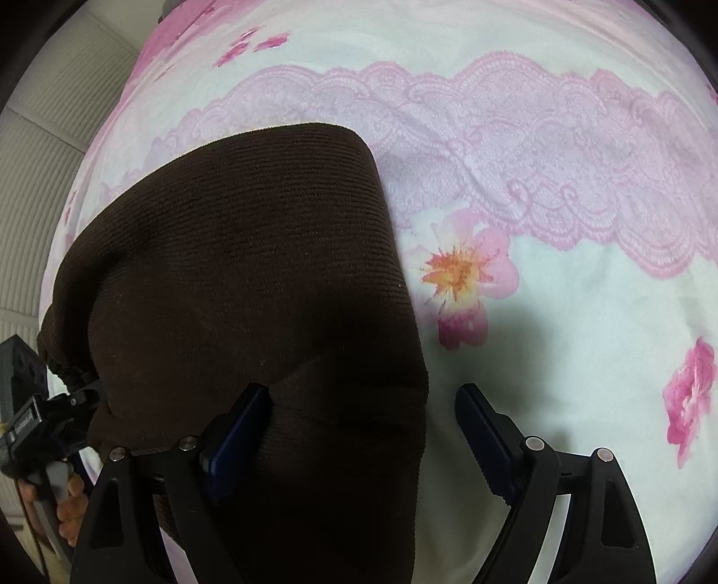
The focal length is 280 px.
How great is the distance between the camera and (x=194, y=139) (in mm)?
140

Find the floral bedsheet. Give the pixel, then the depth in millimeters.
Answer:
(583,337), 88 millimeters

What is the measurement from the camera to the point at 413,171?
110 millimetres

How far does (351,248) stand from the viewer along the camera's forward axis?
95mm

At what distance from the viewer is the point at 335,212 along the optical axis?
0.093 m

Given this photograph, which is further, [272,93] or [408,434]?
[272,93]

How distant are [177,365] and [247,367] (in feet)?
0.143

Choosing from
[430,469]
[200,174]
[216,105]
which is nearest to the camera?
[200,174]

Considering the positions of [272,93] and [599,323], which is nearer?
[599,323]

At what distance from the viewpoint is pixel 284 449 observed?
3.65 inches

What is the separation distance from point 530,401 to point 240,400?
11.4 cm

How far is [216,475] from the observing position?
0.201 ft

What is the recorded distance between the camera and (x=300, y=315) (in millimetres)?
99

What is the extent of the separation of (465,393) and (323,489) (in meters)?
0.064

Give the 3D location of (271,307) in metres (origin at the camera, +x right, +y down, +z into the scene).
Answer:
(-0.034, -0.001, 0.100)

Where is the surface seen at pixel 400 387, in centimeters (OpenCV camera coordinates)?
(1.5, 2.9, 10.0)

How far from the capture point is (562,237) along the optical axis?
9.4 cm

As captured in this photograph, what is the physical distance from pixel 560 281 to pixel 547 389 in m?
0.044
